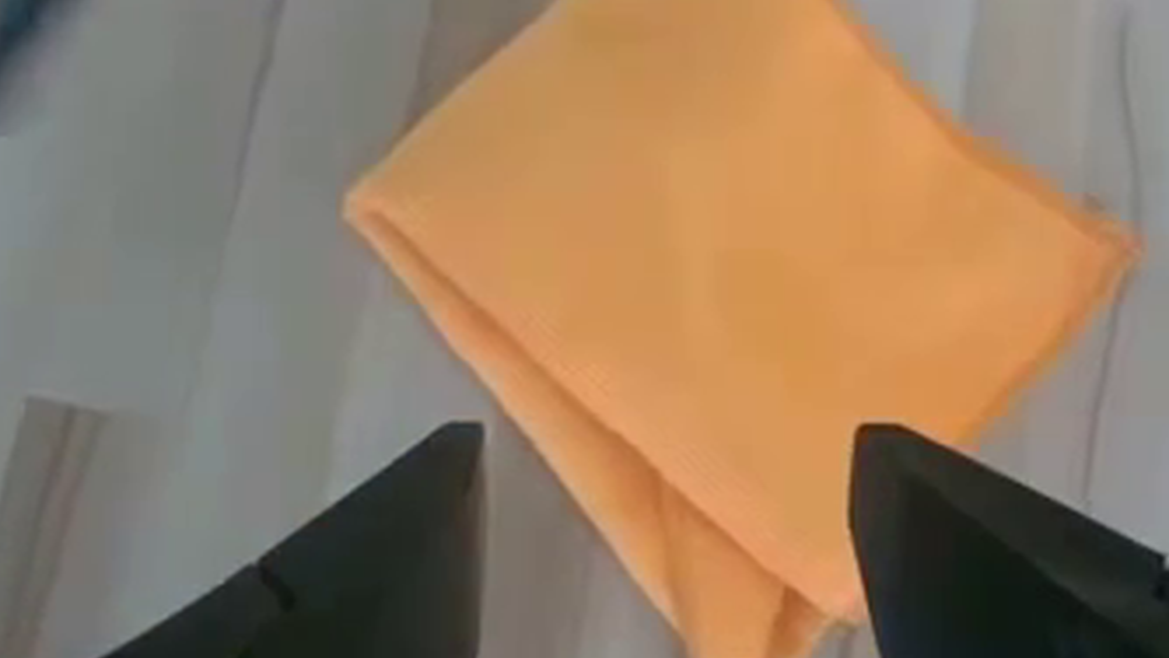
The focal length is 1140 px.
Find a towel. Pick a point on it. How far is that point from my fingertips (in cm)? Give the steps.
Where the fingertips would meet: pixel (675, 464), depth: about 10.9 cm
Towel: pixel (726, 260), depth: about 34.9 cm
Forward = object depth - fingertip depth = 34.9 - 10.9 = 24.0 cm
Right of the fingertips: about 3.9 cm
Down from the fingertips: about -2.2 cm
Straight-line distance = sqrt(forward^2 + right^2 + down^2) = sqrt(24.0^2 + 3.9^2 + (-2.2)^2) = 24.4 cm
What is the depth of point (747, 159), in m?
0.36
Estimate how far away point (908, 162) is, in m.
0.36
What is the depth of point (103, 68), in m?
0.34
